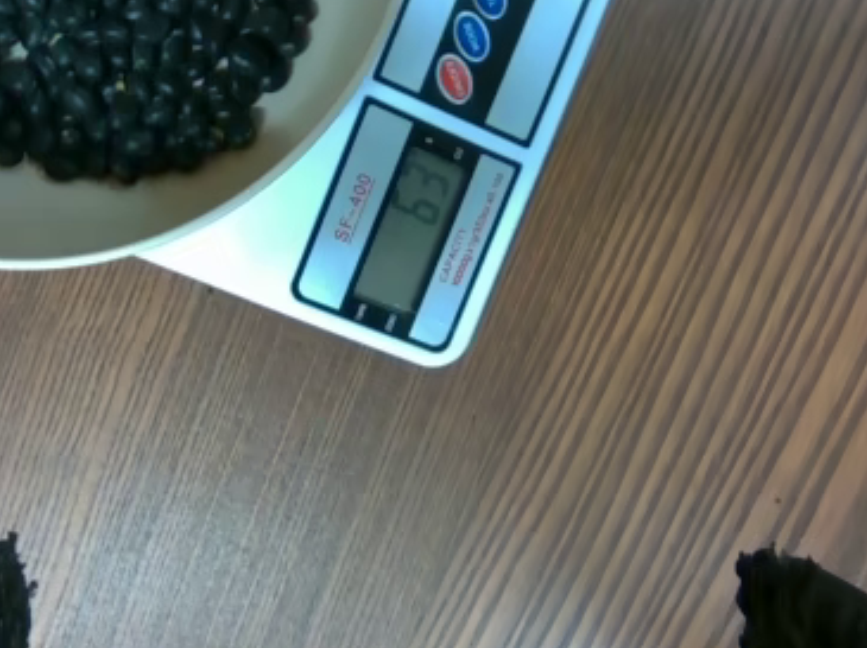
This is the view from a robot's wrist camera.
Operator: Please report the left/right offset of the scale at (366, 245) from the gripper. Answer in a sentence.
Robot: The side-to-side move that centers the gripper on the scale at (366, 245) is 1.2 centimetres left.
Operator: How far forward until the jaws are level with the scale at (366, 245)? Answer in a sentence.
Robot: Only counting the approach direction, the scale at (366, 245) is forward of the fingertip plane by 16.4 centimetres.
